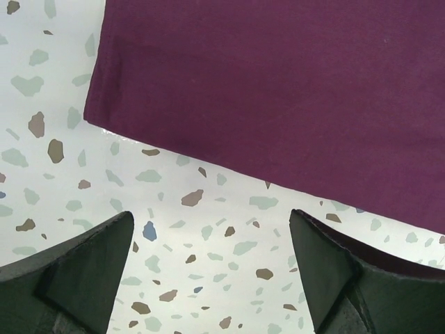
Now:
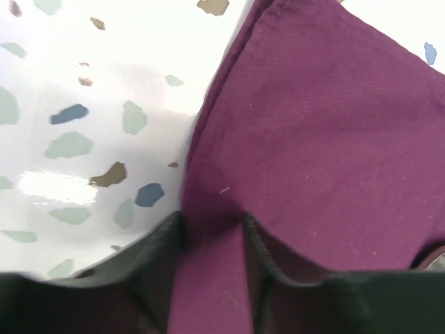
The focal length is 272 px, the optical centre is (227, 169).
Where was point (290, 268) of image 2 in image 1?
on the gripper
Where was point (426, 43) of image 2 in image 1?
out of view
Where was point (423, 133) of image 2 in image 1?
out of view
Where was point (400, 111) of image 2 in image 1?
out of view
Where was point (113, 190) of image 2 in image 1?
out of view
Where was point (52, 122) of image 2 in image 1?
out of view
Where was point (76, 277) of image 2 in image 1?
on the gripper
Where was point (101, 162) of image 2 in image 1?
out of view
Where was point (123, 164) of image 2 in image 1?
out of view
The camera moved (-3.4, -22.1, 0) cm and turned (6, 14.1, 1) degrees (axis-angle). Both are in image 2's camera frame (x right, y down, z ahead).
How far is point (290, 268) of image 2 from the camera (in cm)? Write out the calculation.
Same point in image 1: it moves with the camera, so can't triangulate
Depth by eye: about 7.3 cm
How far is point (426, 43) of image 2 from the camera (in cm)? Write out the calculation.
Same point in image 1: out of view, so can't triangulate
Depth by eye: about 16.3 cm
